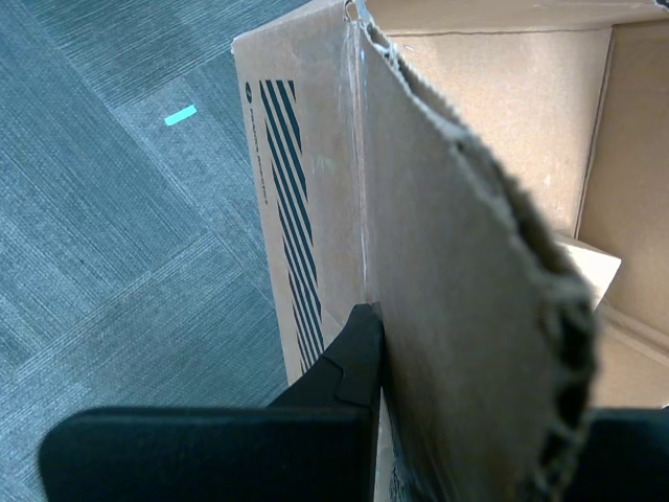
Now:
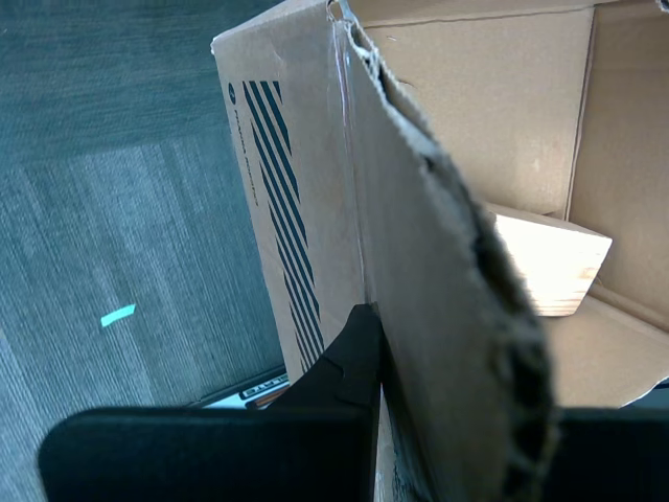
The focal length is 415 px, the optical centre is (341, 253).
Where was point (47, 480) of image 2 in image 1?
on the gripper
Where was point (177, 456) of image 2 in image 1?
on the gripper
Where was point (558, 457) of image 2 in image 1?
on the gripper
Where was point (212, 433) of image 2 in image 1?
on the gripper
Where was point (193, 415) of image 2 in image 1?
on the gripper
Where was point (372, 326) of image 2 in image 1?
on the gripper
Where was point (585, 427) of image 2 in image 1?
on the gripper
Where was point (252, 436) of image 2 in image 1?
on the gripper
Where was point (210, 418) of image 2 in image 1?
on the gripper
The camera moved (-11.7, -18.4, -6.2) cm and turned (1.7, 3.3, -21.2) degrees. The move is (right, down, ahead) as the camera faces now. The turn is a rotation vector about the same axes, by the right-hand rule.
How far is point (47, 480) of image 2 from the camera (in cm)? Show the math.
In image 1: it moves with the camera, so can't triangulate
Depth: about 3.6 cm
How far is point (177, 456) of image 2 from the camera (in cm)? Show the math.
In image 1: it moves with the camera, so can't triangulate
Depth: about 3.5 cm
